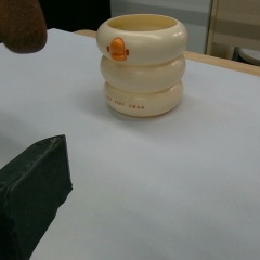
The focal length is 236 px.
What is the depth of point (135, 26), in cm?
29.3
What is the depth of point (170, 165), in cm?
22.6
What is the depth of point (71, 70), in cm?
40.0
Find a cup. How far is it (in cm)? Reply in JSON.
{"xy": [143, 64], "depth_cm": 24.3}
